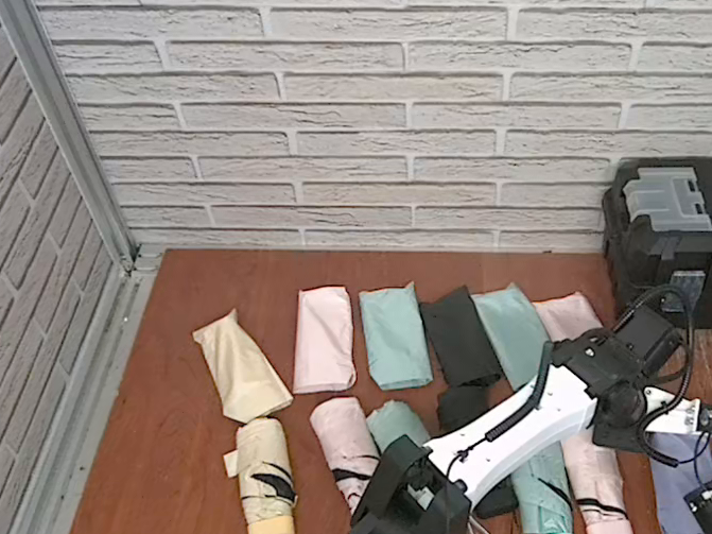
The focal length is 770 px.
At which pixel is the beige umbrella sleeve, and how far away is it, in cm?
(246, 383), 104.0 cm
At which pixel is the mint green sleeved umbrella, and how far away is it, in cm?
(393, 330), 111.7 cm
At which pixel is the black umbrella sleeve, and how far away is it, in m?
(461, 346), 1.098 m
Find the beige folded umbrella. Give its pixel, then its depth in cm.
(259, 463), 94.7 cm
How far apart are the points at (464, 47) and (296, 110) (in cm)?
25.3
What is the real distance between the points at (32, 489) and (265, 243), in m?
0.495
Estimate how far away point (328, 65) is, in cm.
102.6
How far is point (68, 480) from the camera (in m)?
0.995
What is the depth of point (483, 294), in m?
1.160
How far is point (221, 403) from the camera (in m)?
1.041
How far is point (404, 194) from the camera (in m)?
1.190
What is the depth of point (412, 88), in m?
1.058
